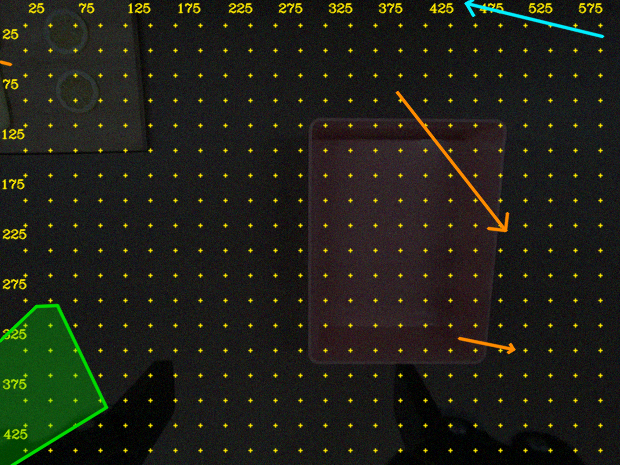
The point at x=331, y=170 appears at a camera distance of 56.1 cm.
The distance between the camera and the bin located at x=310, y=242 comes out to 47.8 cm.
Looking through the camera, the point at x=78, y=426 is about 10.2 cm away.
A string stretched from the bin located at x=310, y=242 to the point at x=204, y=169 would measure 20.9 cm.
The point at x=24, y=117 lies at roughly 53.1 cm from the camera.
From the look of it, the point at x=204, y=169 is 56.1 cm from the camera.
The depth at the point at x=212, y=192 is 56.7 cm.
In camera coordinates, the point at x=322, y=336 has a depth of 57.2 cm.
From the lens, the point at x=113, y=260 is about 58.5 cm away.
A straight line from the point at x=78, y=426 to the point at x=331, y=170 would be 49.2 cm long.
